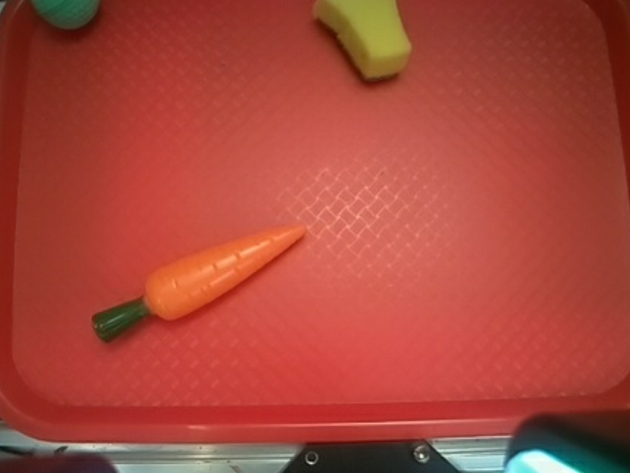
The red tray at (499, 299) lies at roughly 29 centimeters from the camera.
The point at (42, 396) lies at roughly 27 centimeters from the camera.
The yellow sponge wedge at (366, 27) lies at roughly 30 centimeters from the camera.
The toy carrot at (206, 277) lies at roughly 27 centimeters from the camera.
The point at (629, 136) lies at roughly 30 centimeters from the camera.
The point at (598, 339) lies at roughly 29 centimeters from the camera.
